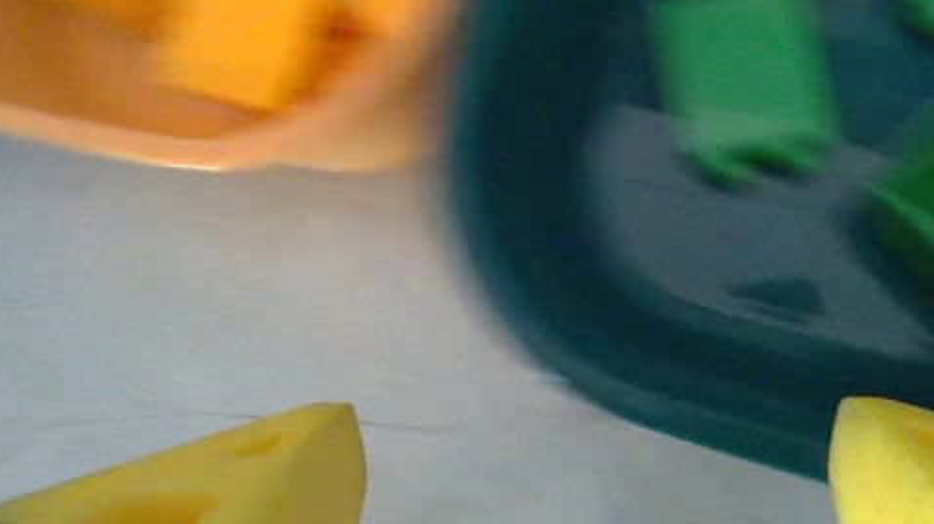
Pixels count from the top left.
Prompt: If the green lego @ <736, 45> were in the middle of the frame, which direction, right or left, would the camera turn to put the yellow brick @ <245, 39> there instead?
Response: left

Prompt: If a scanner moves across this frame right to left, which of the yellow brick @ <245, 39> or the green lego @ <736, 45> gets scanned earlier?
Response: the green lego

